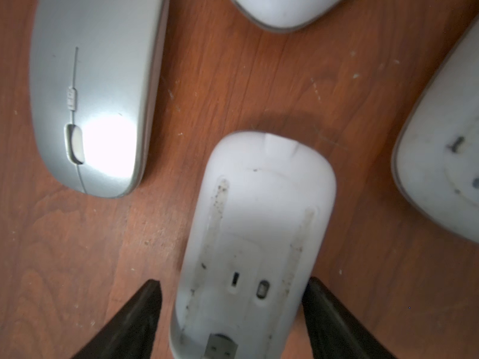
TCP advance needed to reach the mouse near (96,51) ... 3.8 centimeters
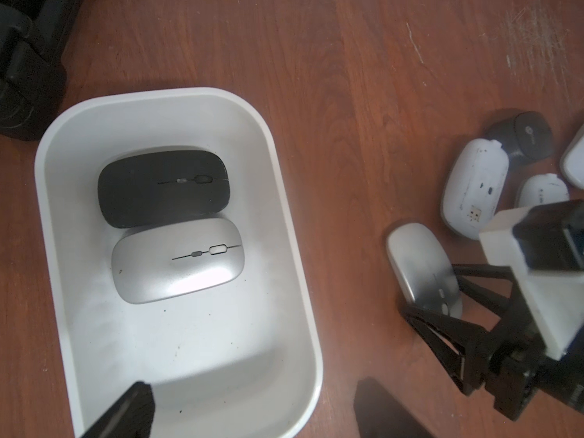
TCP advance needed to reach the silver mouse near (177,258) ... 12.1 centimeters
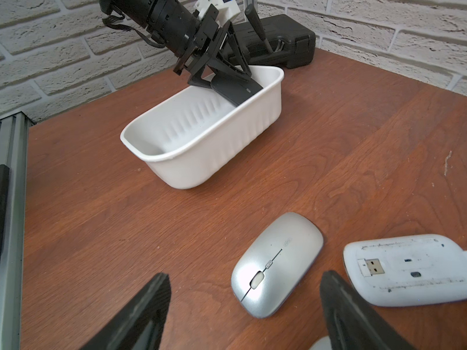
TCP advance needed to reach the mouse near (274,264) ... 7.5 centimeters
